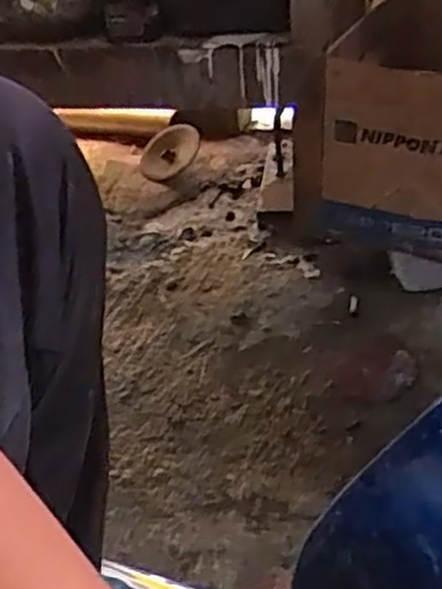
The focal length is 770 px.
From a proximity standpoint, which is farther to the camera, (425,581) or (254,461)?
(254,461)

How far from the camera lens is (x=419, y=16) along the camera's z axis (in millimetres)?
1030

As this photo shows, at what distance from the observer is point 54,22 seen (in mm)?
1083

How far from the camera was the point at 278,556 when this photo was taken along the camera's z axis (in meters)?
0.701

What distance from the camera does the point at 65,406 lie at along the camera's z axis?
1.222 feet

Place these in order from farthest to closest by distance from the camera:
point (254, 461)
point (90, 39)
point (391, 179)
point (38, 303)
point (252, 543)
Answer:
point (90, 39), point (391, 179), point (254, 461), point (252, 543), point (38, 303)

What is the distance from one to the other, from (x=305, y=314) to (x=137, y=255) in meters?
0.324

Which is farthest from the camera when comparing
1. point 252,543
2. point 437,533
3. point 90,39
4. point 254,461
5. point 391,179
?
point 90,39

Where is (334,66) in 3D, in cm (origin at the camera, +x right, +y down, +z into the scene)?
(12.7, -25.7, 86.6)

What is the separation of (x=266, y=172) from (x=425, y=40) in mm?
377

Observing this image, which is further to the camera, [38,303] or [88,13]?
[88,13]

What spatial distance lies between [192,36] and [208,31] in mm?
22

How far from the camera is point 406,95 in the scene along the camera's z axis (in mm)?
834

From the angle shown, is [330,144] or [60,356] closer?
[60,356]

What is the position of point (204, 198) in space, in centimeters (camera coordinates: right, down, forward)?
(-2.7, -16.3, 131.3)

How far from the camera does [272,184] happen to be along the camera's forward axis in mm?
1282

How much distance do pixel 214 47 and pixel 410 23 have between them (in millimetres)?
265

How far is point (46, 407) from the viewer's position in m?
0.361

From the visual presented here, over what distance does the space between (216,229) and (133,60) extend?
309 millimetres

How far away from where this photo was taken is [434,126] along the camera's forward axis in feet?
2.758

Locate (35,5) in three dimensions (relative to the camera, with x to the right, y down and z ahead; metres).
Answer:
(-0.262, -0.409, 1.099)

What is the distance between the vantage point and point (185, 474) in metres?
0.805

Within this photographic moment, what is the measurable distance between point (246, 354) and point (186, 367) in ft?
0.248
